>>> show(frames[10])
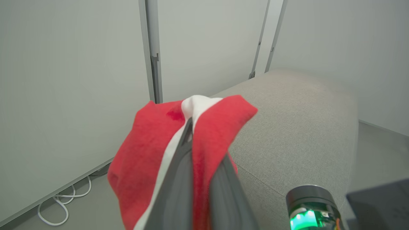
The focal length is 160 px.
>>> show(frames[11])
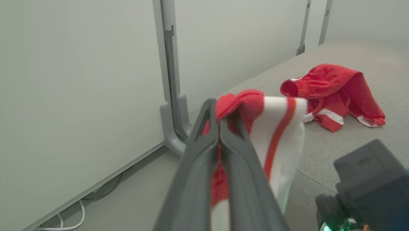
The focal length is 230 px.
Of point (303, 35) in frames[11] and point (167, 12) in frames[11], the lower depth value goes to point (167, 12) in frames[11].
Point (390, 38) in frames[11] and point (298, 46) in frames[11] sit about 53.2 cm from each other.
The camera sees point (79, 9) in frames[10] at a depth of 43.0 cm.
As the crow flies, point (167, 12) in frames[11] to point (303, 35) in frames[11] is 116.0 cm.
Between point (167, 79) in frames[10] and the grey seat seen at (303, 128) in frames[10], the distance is 61.8 cm.
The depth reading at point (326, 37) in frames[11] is 139.0 cm.
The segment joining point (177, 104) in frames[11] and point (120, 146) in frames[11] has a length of 24.4 cm.
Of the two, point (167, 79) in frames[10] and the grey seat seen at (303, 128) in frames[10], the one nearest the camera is the grey seat seen at (303, 128) in frames[10].
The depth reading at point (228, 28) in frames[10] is 99.6 cm.
